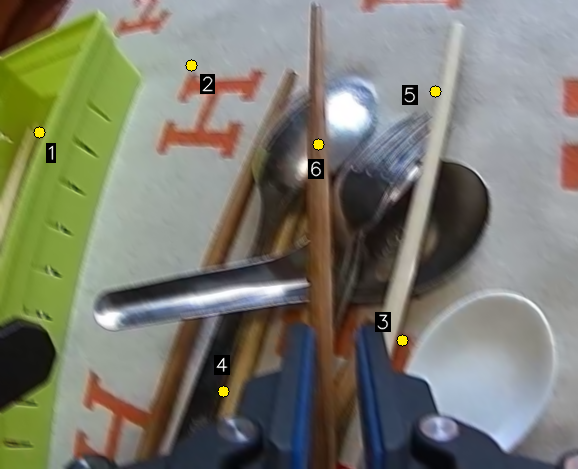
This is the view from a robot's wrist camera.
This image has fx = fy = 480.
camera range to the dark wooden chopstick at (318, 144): 5.9 inches.
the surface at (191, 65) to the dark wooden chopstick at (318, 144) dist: 4.4 inches.
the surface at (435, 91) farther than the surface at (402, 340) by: 0.9 inches.
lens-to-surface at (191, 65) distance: 9.0 inches.
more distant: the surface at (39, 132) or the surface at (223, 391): The surface at (39, 132).
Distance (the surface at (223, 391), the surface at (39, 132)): 8.2 inches.
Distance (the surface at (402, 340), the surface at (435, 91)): 3.6 inches.
